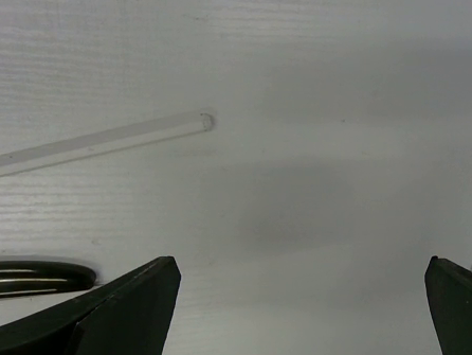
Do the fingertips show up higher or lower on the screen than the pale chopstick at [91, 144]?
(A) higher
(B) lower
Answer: B
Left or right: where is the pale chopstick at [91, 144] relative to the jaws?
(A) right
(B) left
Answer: B
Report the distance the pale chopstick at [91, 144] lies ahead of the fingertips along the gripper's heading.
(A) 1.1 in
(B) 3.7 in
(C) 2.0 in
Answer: C
